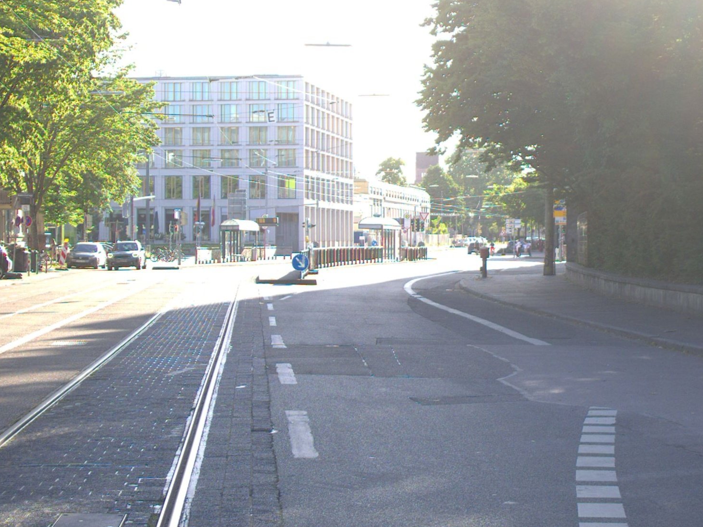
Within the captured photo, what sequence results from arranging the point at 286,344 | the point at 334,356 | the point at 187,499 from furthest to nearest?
the point at 286,344 → the point at 334,356 → the point at 187,499

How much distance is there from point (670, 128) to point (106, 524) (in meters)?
25.0

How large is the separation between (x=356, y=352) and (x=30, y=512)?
13.2 m

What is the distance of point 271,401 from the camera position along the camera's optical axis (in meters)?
15.0

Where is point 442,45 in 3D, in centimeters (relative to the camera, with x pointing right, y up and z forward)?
(283, 674, 5088)

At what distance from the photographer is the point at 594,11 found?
32.2m

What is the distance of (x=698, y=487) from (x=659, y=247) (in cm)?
3024

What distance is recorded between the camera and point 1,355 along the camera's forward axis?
2065 cm

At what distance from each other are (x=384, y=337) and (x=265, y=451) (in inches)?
554

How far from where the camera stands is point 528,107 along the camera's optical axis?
4911cm

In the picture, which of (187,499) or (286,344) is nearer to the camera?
(187,499)

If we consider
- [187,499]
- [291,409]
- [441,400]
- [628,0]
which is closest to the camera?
[187,499]

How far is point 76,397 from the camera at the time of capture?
15.5 metres

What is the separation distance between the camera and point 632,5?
32266 millimetres

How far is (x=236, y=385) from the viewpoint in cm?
1664

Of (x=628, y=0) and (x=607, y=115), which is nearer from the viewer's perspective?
(x=628, y=0)

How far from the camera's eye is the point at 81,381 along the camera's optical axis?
1708cm

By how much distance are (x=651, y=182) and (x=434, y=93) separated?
637 inches

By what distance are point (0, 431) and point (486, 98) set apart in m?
39.5

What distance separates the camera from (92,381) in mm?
17161

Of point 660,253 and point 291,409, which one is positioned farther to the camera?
point 660,253

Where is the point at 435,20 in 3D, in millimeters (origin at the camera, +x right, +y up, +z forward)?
(2592, 7466, 50640)

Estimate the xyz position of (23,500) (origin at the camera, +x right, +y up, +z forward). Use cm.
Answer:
(-188, -135, 940)
